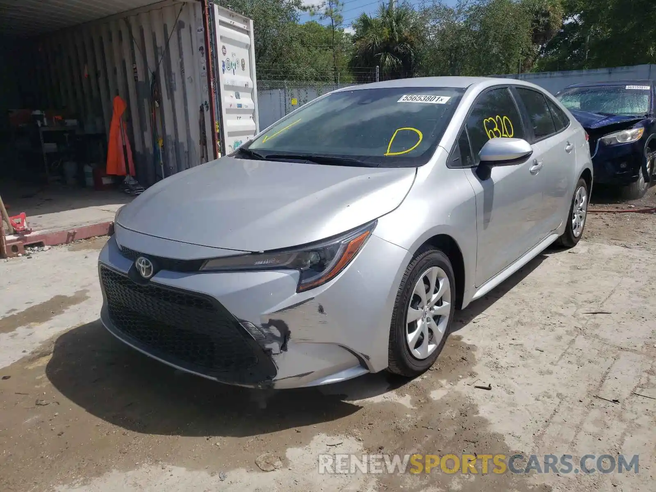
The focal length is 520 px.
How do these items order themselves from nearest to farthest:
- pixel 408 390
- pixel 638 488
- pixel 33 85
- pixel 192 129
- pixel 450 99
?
pixel 638 488
pixel 408 390
pixel 450 99
pixel 192 129
pixel 33 85

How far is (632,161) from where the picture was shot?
6805mm

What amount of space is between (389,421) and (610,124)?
5993mm

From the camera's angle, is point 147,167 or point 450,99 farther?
point 147,167

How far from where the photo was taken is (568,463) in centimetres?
229

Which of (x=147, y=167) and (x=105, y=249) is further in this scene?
(x=147, y=167)

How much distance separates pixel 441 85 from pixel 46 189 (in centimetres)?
759

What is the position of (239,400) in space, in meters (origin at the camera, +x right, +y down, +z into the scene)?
(-0.47, 0.81, 2.75)

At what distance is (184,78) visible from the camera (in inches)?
291

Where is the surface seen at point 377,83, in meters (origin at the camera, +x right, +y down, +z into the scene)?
(0.38, -1.26, 4.05)

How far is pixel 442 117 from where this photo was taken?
3246 mm

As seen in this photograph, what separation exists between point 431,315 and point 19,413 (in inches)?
87.4

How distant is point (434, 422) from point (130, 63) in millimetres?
7746

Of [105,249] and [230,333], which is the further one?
[105,249]

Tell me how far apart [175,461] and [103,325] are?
1622 millimetres

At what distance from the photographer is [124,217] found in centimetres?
296

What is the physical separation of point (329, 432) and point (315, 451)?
149mm

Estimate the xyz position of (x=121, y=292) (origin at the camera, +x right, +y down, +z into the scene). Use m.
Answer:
(-1.07, 0.24, 2.71)

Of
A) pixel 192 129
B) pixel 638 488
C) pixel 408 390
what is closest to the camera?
pixel 638 488

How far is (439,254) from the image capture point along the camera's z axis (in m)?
2.84

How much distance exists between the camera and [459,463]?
229cm

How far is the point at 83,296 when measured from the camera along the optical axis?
423 cm

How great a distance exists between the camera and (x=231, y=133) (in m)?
7.45
